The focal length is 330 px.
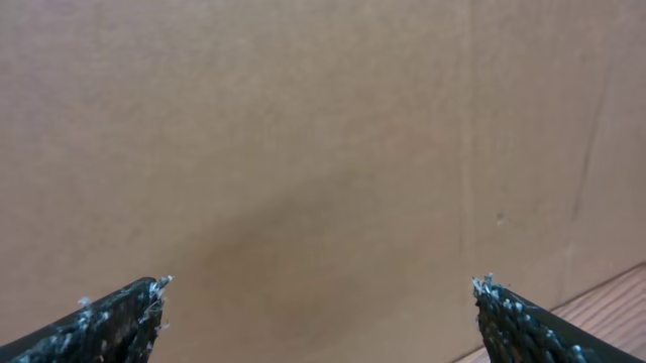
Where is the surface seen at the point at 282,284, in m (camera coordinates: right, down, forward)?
(-0.035, 0.086, 0.275)

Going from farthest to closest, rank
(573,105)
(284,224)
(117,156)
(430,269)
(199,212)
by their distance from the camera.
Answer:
(430,269)
(573,105)
(284,224)
(199,212)
(117,156)

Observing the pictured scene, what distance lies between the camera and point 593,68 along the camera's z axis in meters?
0.256

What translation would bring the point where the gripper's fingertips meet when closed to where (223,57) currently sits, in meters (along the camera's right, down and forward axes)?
(-0.053, -0.100, 0.079)

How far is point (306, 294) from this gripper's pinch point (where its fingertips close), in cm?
20.7

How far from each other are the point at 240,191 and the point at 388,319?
0.228m

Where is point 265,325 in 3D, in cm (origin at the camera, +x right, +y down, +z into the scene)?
(-5.3, 12.9, 29.5)

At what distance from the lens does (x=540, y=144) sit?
282 millimetres

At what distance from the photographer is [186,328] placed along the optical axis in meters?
0.268

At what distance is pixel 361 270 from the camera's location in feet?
0.970

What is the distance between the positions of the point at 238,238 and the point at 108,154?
0.322 feet

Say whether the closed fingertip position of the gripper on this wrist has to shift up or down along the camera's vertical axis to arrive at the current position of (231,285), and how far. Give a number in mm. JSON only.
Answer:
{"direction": "down", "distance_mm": 48}

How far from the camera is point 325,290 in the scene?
295 mm

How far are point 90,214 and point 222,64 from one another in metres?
0.122

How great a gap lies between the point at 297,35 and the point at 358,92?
5.1cm

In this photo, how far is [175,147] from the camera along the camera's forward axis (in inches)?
7.51

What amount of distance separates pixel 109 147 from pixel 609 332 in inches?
22.71

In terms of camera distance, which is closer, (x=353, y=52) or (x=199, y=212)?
(x=353, y=52)

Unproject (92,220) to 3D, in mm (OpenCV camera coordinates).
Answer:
(-141, 23, 198)

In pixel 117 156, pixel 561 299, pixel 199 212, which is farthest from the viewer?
pixel 561 299

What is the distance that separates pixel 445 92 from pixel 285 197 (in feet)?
0.436

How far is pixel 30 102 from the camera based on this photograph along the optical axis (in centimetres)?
15.9

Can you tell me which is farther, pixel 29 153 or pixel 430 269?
pixel 430 269

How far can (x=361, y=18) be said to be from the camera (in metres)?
0.185

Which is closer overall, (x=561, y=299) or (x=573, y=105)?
(x=573, y=105)

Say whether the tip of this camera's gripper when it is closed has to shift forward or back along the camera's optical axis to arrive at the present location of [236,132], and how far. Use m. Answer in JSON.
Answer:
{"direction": "forward", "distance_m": 0.102}

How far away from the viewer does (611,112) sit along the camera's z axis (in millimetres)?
288
